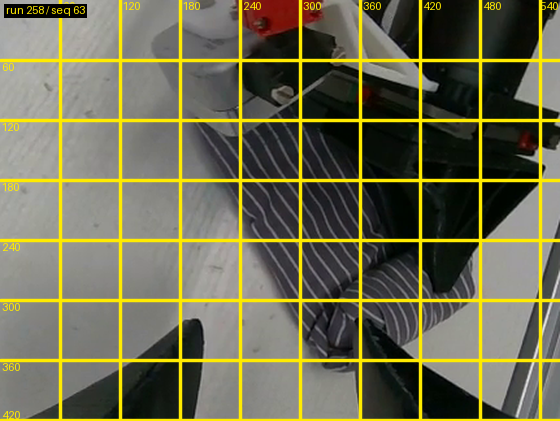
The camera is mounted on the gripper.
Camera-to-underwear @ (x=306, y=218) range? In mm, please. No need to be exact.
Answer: About 250 millimeters
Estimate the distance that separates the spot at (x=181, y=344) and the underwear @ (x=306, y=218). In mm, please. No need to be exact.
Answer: About 140 millimeters
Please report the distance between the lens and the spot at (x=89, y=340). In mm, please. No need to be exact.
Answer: About 215 millimeters
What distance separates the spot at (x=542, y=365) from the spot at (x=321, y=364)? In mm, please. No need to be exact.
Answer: About 172 millimeters
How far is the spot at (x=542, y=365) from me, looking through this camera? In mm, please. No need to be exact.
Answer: About 320 millimeters
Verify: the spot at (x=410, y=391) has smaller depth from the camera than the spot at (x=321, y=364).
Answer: Yep
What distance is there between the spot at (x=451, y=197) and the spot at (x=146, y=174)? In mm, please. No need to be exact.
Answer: About 135 millimeters
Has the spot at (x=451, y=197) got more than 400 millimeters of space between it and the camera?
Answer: Nope
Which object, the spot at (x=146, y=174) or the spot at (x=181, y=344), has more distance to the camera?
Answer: The spot at (x=146, y=174)
